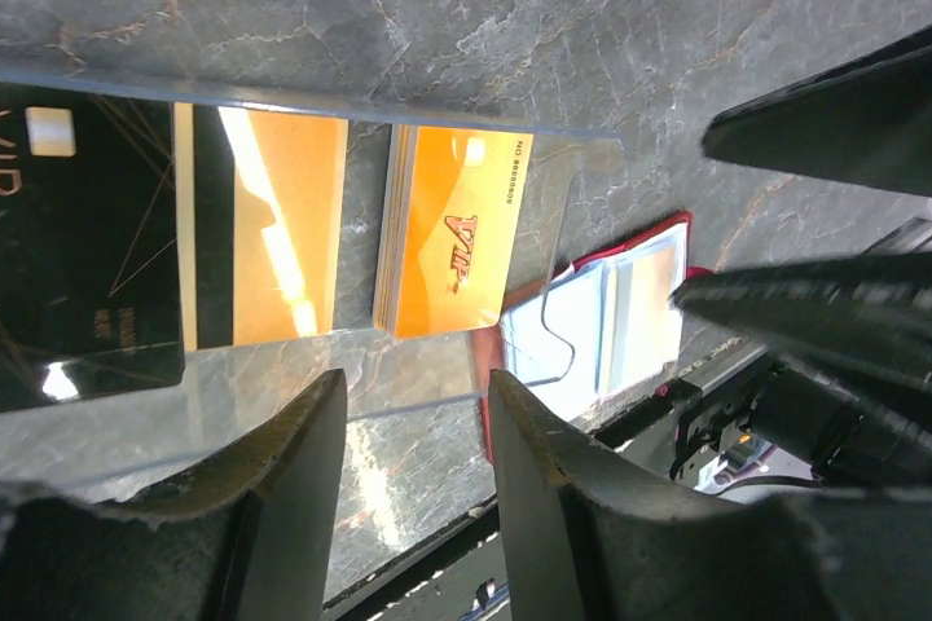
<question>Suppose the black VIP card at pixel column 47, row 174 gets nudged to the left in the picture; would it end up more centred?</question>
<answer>no</answer>
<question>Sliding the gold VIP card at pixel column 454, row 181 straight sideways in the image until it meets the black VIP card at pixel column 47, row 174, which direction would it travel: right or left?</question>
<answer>left</answer>
